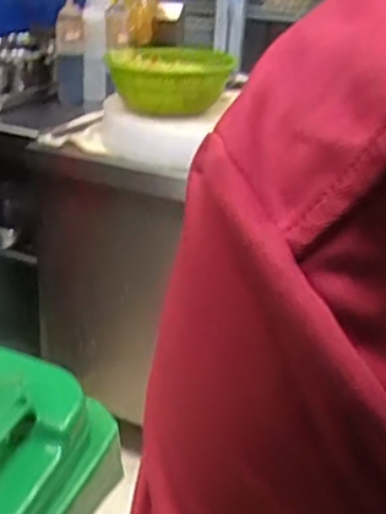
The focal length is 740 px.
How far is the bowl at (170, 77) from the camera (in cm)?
160.8
